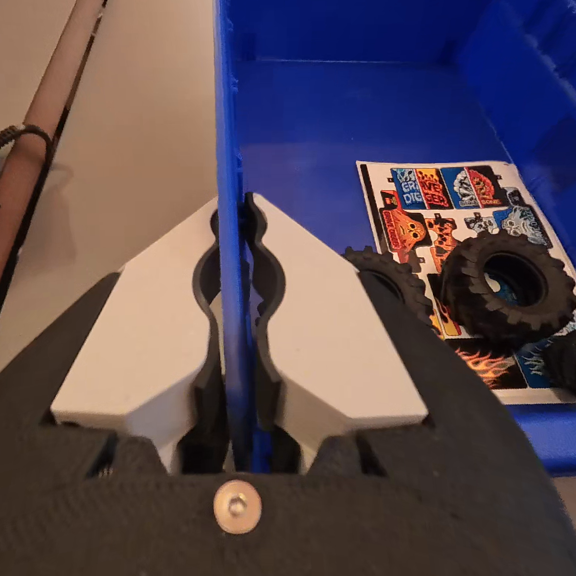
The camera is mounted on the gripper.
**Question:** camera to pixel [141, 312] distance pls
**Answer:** Depth: 0.082 m.

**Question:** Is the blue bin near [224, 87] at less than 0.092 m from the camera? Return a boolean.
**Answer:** false

